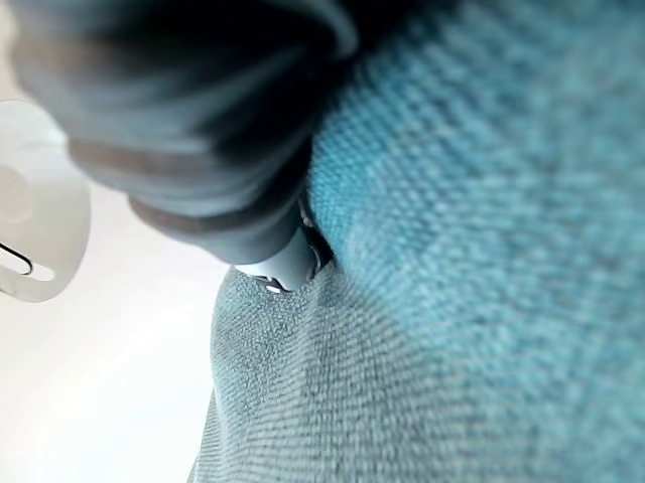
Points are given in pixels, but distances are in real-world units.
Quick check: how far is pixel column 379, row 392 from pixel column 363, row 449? 1.4cm
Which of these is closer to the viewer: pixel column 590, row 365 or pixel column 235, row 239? pixel column 590, row 365
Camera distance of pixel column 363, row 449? 8.1cm
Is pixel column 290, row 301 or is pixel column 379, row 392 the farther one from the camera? pixel column 290, row 301
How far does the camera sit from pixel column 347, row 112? 7.0cm
